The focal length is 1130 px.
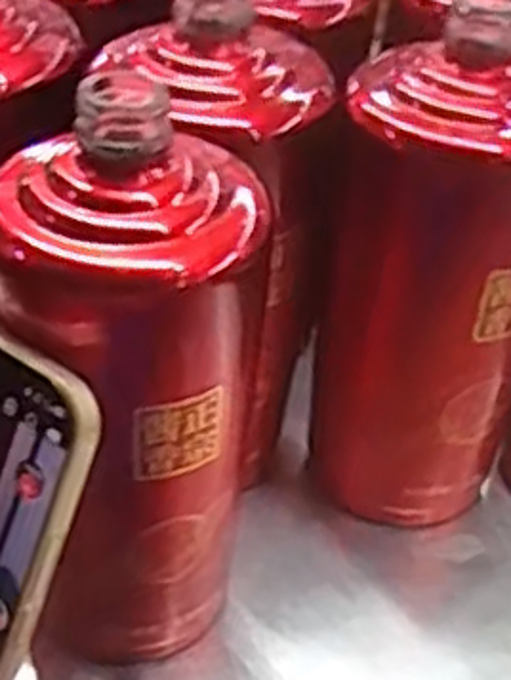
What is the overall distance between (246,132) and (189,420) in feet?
0.334

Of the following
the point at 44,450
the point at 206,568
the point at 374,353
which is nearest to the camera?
the point at 44,450

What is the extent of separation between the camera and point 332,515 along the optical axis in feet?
1.562

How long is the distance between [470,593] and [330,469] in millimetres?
77

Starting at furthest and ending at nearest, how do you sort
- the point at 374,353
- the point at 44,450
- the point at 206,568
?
the point at 374,353 → the point at 206,568 → the point at 44,450

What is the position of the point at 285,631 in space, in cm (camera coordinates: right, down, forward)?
(1.2, 11.1, 42.1)

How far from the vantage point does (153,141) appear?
1.037ft

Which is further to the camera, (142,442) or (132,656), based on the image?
(132,656)

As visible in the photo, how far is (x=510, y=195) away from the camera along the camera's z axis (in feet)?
1.245

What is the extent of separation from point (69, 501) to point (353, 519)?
0.192 metres

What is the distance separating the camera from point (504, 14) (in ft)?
1.228

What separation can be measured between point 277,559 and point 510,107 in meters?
0.191

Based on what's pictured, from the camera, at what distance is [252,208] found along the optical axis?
0.331m

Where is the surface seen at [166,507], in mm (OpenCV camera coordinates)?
(-28, 53, 352)

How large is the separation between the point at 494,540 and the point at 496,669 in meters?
0.064

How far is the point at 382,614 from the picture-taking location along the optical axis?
1.401 ft

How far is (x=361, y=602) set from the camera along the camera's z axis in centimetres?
43.2

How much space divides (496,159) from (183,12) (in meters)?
0.112

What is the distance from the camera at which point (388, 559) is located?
1.486 feet

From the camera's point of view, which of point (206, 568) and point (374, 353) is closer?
point (206, 568)

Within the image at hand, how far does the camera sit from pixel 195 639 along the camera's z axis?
41.5 cm

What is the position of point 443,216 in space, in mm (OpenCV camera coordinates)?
(62, -40, 390)
